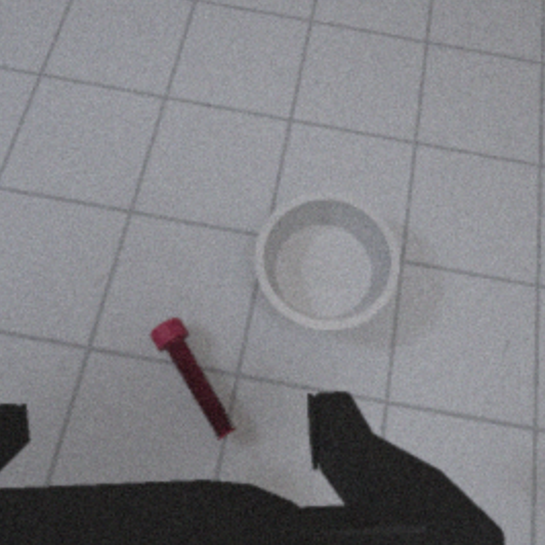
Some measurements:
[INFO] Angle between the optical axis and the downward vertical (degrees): 17 degrees
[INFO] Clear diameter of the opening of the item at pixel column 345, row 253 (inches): 2 inches
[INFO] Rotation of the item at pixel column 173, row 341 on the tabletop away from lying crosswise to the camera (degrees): 58 degrees
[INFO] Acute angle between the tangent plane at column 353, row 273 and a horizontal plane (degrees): 0 degrees
